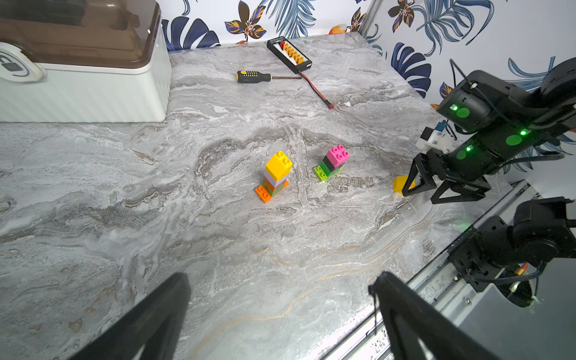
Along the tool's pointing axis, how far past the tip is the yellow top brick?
Looks like 234 millimetres.
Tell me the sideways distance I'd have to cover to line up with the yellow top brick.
7 millimetres to the left to line up with the yellow top brick.
